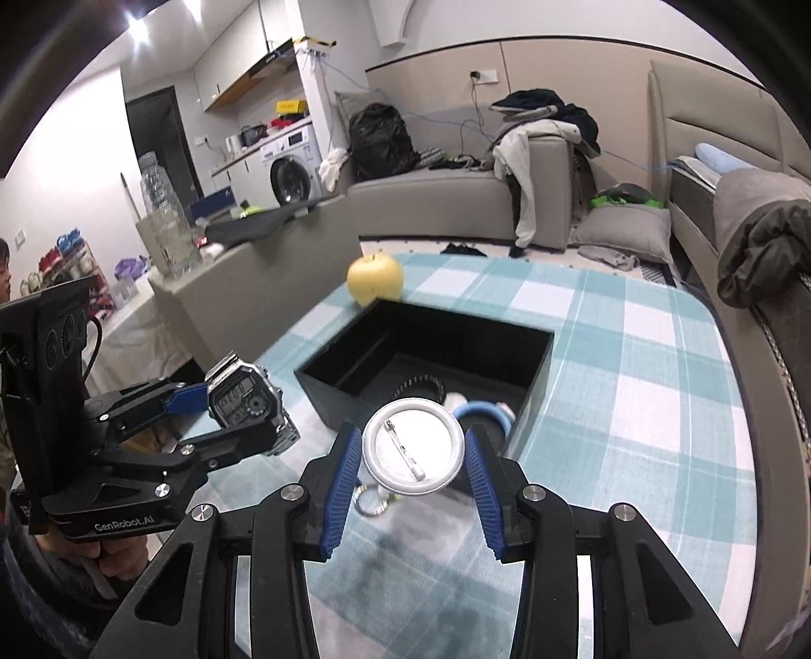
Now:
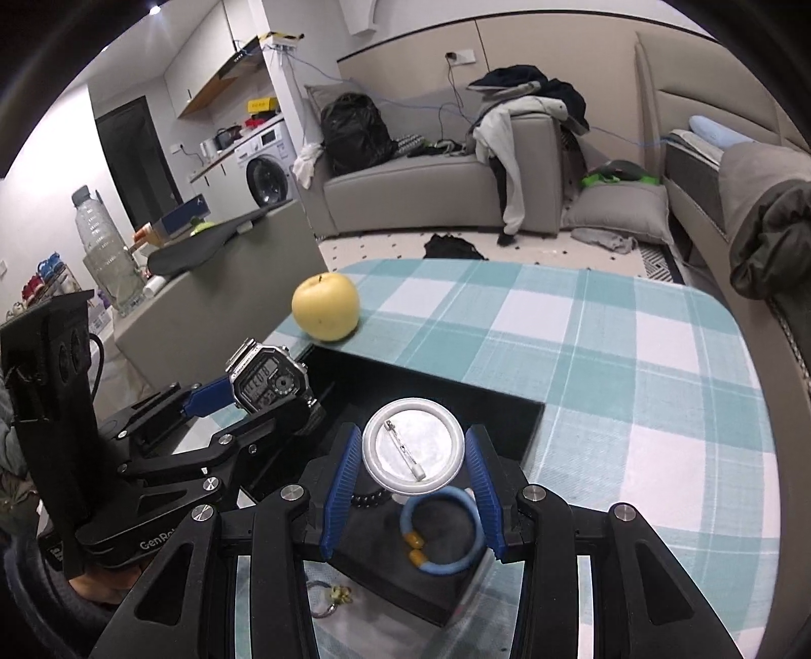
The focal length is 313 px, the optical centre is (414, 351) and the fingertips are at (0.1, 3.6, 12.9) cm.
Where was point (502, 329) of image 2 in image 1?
[518, 306]
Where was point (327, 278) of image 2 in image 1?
[379, 257]
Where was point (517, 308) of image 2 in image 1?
[529, 293]
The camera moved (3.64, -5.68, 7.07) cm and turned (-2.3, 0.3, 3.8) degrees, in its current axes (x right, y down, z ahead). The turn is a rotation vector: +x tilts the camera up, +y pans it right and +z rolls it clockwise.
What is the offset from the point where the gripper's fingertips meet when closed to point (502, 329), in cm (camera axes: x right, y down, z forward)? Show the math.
Same point in image 1: (518, 306)
Lens distortion: small
With the camera's turn undone = (518, 306) rotated by (2.3, -0.3, -3.8) degrees = (513, 286)
Shift in y = 286 - 329 = -43 px
Pixels from centre = 286 - 351 = -65 px
Depth = (focal length · move down - pixels from centre · move ahead) / shift = (313 · (-5.68) - (-65) · 7.07) / (-43) = (-1777.84 - (-459.55)) / (-43) = -1318.29 / (-43) = 30.7 cm
Right of the camera ≈ 8.9 cm
Down from the camera ≈ -2.2 cm
From the fingertips = (right, down, depth) - fingertips = (8.9, -2.2, 30.7) - (0.1, 3.6, 12.9) = (8.8, -5.8, 17.8) cm
If I closed now, would that point be between the fingertips? no
